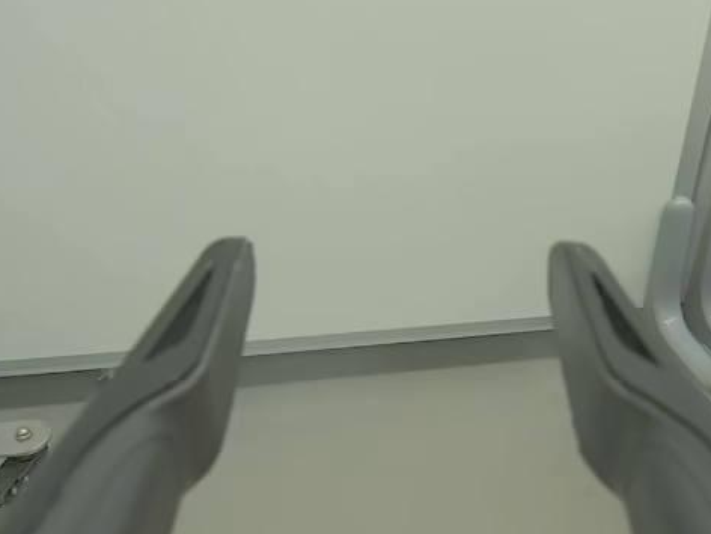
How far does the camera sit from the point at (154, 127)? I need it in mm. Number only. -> 725
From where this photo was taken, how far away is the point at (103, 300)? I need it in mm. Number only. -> 806
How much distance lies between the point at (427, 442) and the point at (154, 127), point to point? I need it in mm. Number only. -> 448
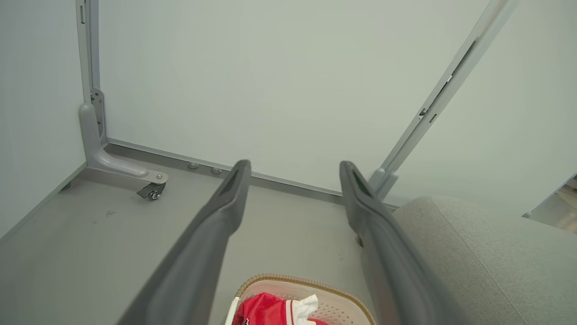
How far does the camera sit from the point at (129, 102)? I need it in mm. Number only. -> 627
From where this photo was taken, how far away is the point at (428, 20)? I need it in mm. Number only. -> 583
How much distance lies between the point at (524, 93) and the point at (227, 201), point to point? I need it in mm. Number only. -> 1066
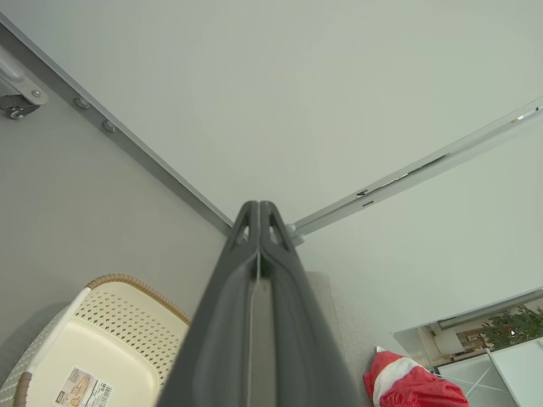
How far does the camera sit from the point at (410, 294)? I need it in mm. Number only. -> 1247
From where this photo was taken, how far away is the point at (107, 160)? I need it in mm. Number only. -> 682
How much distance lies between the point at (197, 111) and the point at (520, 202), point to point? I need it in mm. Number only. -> 1045
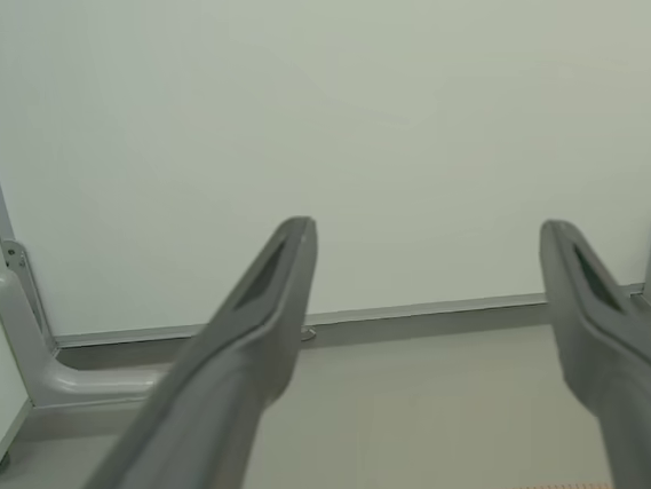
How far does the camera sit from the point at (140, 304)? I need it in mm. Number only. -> 859
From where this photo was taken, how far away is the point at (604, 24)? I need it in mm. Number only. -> 692
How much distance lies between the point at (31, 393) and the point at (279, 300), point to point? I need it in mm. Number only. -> 766
